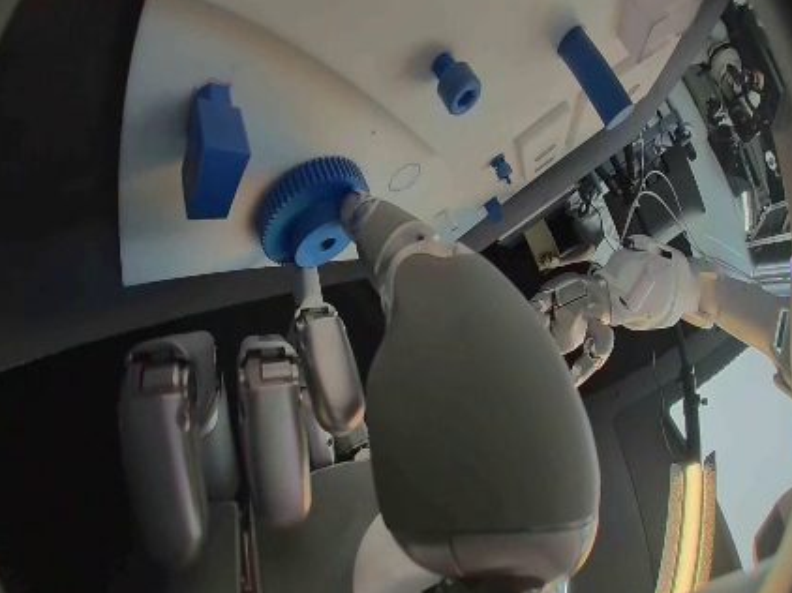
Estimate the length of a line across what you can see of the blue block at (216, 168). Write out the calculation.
Physical size ≈ 3.2 cm
Edges: (216, 83), (216, 218)
Apparent size = 218 - 83 = 135 px
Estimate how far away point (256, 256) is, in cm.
14.5
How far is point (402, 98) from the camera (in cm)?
8.0
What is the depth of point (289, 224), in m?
0.112
